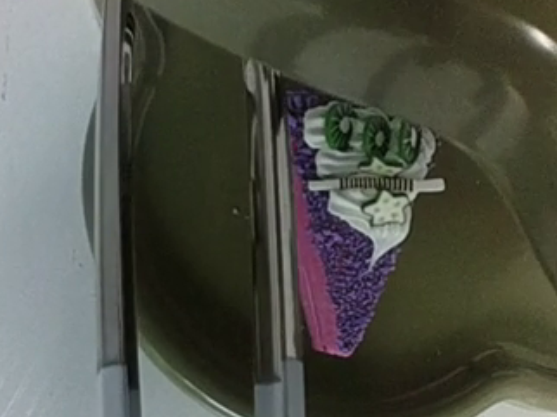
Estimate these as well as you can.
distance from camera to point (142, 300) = 163 millimeters.
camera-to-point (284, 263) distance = 85 millimeters.
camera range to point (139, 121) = 177 millimeters.
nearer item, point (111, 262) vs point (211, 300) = Point (111, 262).
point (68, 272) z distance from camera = 173 millimeters.
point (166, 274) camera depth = 169 millimeters.
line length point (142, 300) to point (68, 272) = 29 millimeters.
